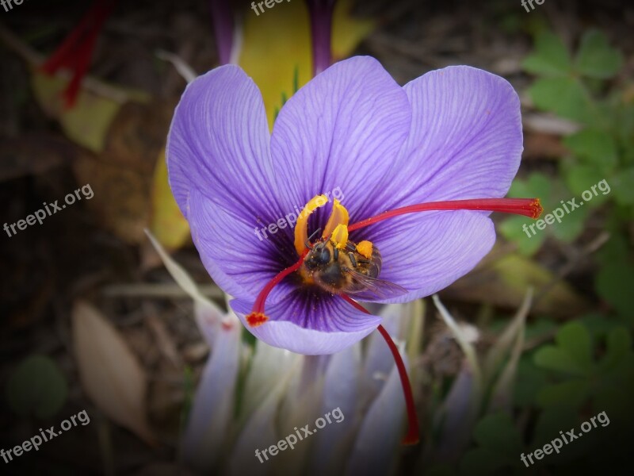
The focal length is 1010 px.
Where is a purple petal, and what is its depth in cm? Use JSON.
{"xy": [341, 134], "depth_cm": 16.0}
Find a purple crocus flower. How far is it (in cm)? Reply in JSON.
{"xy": [369, 181], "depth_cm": 16.4}
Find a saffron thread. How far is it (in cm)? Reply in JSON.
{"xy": [403, 378], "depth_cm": 15.6}
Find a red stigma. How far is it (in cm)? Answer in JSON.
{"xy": [462, 205], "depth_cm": 15.2}
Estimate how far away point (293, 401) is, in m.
0.176
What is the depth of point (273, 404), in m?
0.171
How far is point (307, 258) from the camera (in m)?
0.158
